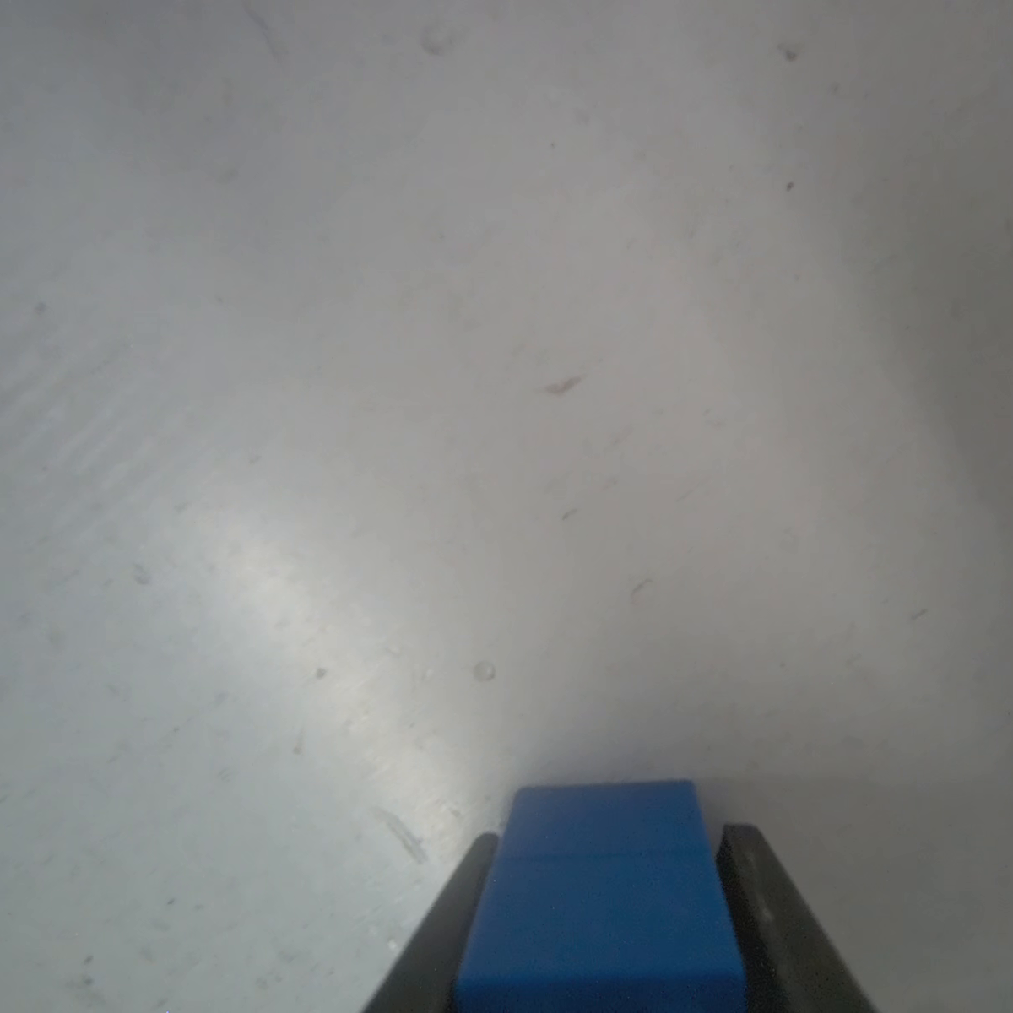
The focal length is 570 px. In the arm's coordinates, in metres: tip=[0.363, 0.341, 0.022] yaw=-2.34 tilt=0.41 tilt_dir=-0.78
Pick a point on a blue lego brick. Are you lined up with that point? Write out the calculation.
Blue lego brick: pixel (603, 893)
Where the gripper would land: (583, 846)
Error right in the image ≈ 0.002 m
Error up in the image ≈ 0.006 m (as if seen from straight overhead; perspective puts the point's pixel below the landing spot)
Image right, in the arm's axes = (cos(yaw), sin(yaw)) = (cos(-2.34), sin(-2.34)) = (-0.696, -0.718)
Image up, in the arm's axes = (-sin(yaw), cos(yaw)) = (0.718, -0.696)
Move = error right · image right + error up · image up = 0.002 · (-0.696, -0.718) + 0.006 · (0.718, -0.696) = (0.003, -0.006) m
Goal = tip + move = (0.363, 0.341) + (0.003, -0.006) = (0.366, 0.335) m
Length of the move = √(0.003² + (-0.006)²) = 0.007 m
Lined up (within 0.02 m)? 0.007 < 0.02, so yes
